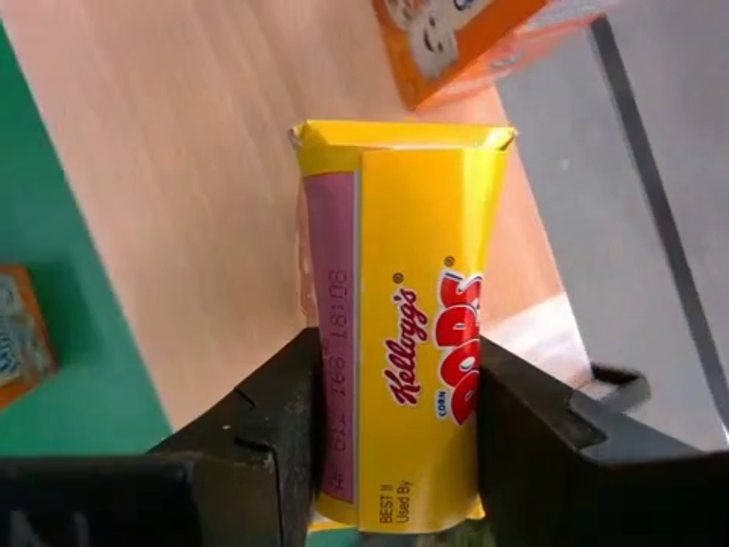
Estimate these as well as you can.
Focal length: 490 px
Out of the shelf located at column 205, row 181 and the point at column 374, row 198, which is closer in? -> point at column 374, row 198
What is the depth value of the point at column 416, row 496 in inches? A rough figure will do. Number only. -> 3
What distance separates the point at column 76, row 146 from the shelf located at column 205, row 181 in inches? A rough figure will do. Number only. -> 2
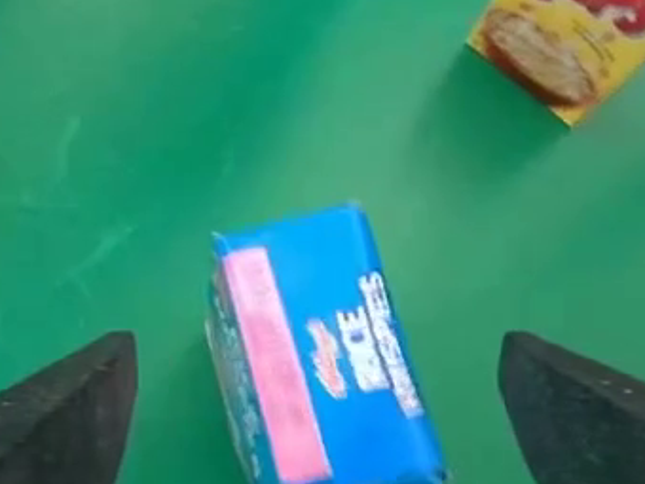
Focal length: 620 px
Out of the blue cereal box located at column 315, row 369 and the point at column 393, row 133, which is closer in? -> blue cereal box located at column 315, row 369
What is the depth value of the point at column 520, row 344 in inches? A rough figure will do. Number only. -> 4
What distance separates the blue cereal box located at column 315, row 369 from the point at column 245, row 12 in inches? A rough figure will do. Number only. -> 9
